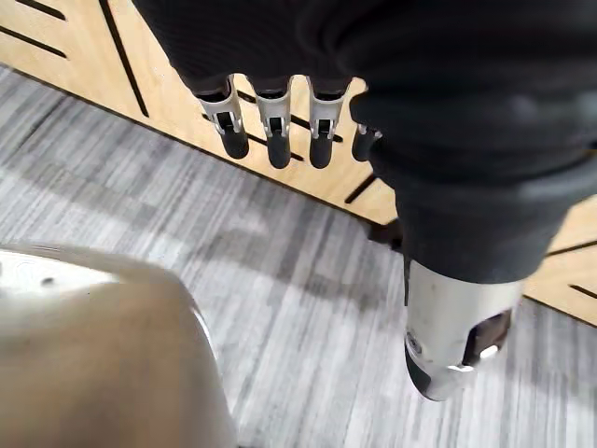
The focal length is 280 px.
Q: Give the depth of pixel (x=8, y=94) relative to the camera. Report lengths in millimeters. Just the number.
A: 702
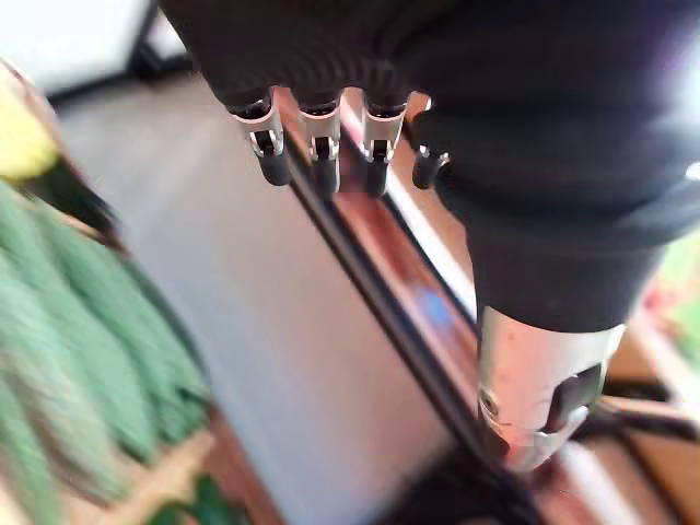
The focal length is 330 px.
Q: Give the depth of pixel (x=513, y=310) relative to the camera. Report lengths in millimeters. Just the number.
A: 85
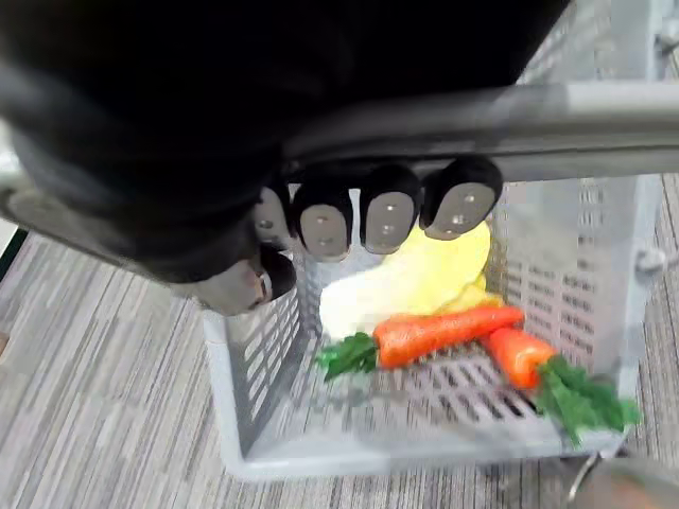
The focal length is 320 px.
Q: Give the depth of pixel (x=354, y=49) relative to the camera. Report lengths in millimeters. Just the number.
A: 59
